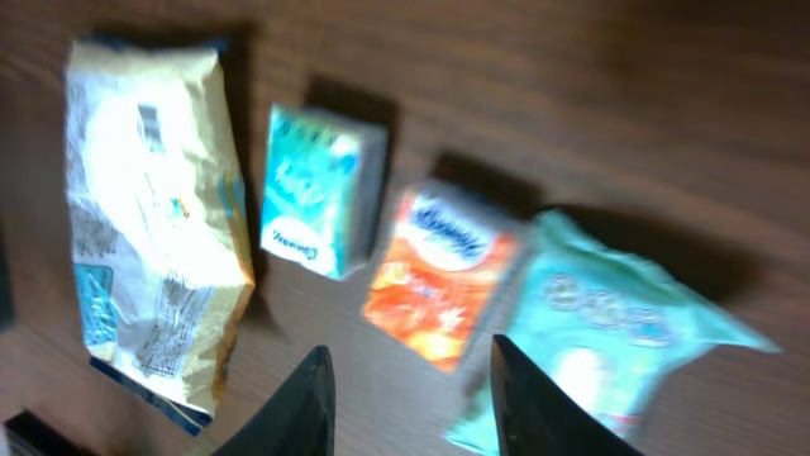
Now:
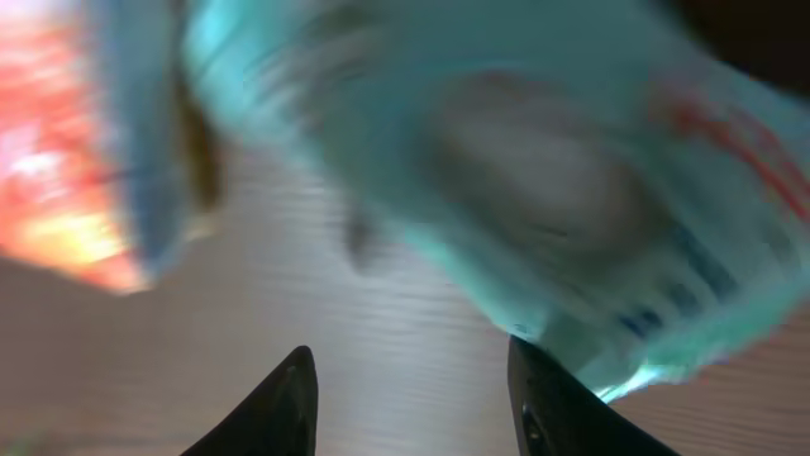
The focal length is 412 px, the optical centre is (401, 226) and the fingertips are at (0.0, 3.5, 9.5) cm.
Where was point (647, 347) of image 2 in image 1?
out of view
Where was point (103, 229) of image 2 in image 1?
[456, 346]
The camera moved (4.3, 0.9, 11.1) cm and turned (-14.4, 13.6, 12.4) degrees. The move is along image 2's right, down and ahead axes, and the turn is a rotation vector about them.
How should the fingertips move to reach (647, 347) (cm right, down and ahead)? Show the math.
In image 1: out of view, so can't triangulate
Depth ≈ 10.6 cm
Right of the camera = (x - centre x) * depth / focal length = (647 - 401) * 10.6 / 412 = 6.3 cm
Down from the camera = (y - centre y) * depth / focal length = (347 - 226) * 10.6 / 412 = 3.1 cm
Offset = (right, down, depth) - fingertips = (6.3, 3.1, 10.6) - (0.0, 3.5, 9.5) = (6.3, -0.4, 1.1) cm
Would closing now pinch that exact spot? no
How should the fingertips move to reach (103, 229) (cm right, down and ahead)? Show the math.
In image 1: (456, 346)
Lens distortion: small
Corrected for the turn = (456, 346) rotated by (14.4, -13.6, -12.4) degrees = (370, 236)
Shift in x = 370 - 103 = 267 px
Pixels from centre = 370 - 401 = -31 px
Depth = (focal length * move right - pixels from centre * move ahead) / shift = (412 * 4.3 - (-31) * 11.1) / 267 = (1771.6 - (-344.1)) / 267 = 2115.7 / 267 = 7.9 cm
Right of the camera = (x - centre x) * depth / focal length = (103 - 401) * 7.9 / 412 = -5.7 cm
Down from the camera = (y - centre y) * depth / focal length = (229 - 226) * 7.9 / 412 = 0.1 cm
Offset = (right, down, depth) - fingertips = (-5.7, 0.1, 7.9) - (0.0, 3.5, 9.5) = (-5.7, -3.4, -1.6) cm
Would closing now pinch that exact spot? no
